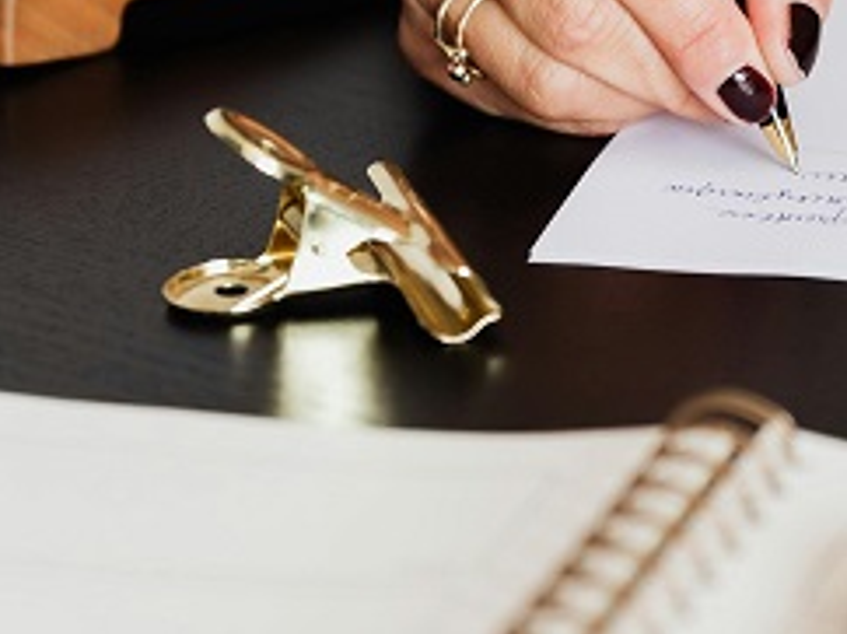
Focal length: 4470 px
For this image, determine the depth of the gold binder clip at pixel (337,243). A rough figure will do. 78 cm
